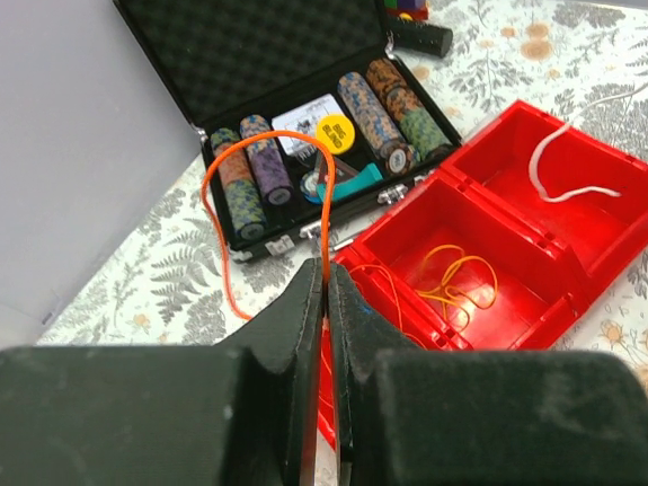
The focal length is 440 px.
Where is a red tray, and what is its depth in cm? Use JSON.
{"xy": [556, 255], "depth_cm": 36.4}
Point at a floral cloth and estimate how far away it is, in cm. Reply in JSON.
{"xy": [553, 54], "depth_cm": 58.8}
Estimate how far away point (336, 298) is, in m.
0.110
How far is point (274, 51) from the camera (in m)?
0.578
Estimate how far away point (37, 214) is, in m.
0.501
